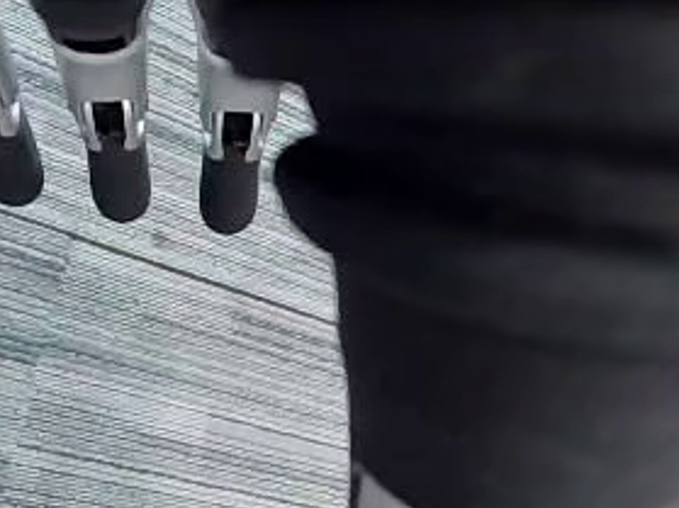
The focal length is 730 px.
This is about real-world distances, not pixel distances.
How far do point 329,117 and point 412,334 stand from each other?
19 mm

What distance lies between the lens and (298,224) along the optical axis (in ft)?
0.227

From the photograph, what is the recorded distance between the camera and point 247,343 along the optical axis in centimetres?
64.3

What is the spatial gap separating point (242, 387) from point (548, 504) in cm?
58.8

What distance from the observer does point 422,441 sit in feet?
0.217

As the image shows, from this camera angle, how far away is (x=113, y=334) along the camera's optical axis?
0.581 m

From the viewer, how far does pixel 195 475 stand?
603 millimetres

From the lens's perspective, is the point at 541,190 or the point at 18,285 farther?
the point at 18,285

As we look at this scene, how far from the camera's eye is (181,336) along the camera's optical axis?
611 millimetres

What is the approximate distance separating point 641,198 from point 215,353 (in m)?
0.594

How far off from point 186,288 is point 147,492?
176mm

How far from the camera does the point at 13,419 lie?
20.84 inches

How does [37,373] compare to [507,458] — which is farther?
[37,373]

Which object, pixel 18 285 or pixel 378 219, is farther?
pixel 18 285

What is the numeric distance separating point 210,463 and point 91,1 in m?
0.582

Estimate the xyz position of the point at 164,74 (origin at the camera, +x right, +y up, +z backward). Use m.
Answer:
(-0.151, 0.153, -0.629)

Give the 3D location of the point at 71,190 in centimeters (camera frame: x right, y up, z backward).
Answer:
(-21.7, 5.2, -57.5)

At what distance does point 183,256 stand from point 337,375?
0.611ft

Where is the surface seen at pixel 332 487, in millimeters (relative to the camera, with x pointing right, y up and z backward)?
(-8, -218, -673)

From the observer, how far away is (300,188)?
7.1 centimetres

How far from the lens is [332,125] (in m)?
0.062
